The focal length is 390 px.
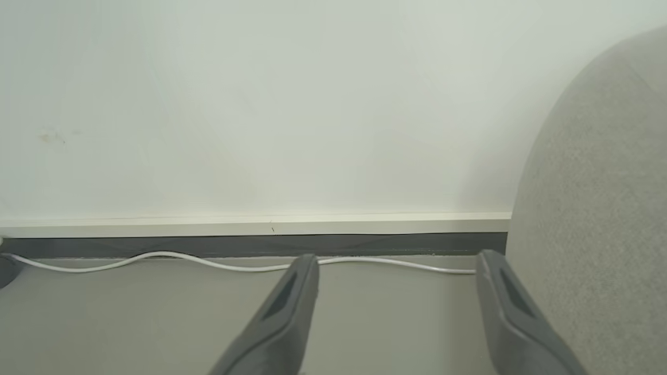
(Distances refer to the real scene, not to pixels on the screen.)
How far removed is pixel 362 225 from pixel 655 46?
1.330 feet

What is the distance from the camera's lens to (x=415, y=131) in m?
0.468

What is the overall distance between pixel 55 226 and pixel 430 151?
1.951ft

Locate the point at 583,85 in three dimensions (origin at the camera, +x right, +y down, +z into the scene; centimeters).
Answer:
(16.4, -6.9, 24.5)

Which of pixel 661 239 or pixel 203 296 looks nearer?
pixel 661 239

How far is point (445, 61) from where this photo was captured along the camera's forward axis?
0.412 metres

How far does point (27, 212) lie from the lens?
0.672m

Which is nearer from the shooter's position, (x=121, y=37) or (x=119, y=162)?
(x=121, y=37)

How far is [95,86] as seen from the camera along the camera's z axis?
509 millimetres

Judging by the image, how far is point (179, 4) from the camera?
0.432m

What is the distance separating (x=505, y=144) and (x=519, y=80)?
3.11 inches

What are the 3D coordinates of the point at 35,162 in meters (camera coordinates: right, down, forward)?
(-0.414, -0.032, 0.603)

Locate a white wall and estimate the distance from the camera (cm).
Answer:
(280, 70), 45.4 cm

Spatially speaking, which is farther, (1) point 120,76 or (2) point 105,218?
(2) point 105,218

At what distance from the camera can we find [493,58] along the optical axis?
0.399 m

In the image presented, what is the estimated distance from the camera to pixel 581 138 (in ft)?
0.698

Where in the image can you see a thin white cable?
(178, 255)

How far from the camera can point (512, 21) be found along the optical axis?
0.375m

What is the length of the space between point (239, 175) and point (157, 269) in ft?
0.728
